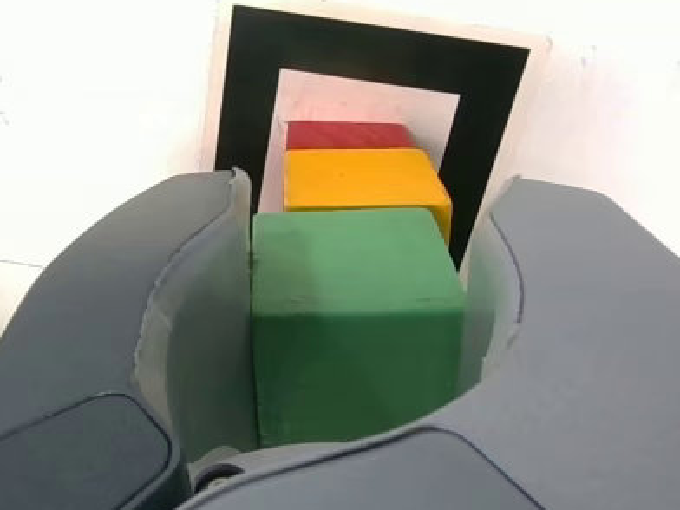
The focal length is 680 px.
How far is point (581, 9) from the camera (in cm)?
21.1
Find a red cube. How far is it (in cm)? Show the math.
Pixel: (346, 136)
Edge pixels: (287, 136), (413, 136)
Size in the image = 413 − 287 = 126 px
Real size ≈ 4.3 cm
Depth = focal length × real size / size in the image = 680 × 4.3 / 126 = 23.2 cm
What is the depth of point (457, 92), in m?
0.226
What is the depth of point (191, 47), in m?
0.226
